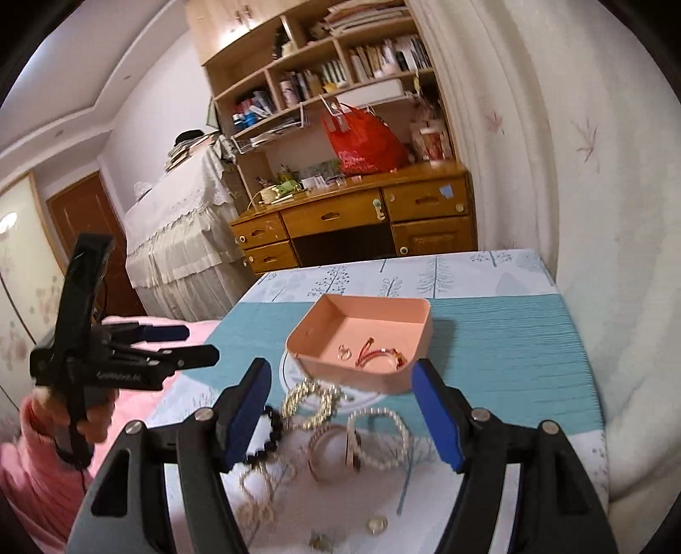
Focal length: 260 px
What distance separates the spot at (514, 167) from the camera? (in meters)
0.457
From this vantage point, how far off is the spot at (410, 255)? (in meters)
1.093
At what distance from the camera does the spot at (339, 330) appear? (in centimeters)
40.7
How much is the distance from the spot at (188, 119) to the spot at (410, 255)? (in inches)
73.4
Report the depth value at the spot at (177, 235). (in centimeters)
138.7
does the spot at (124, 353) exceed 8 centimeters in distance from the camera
Yes
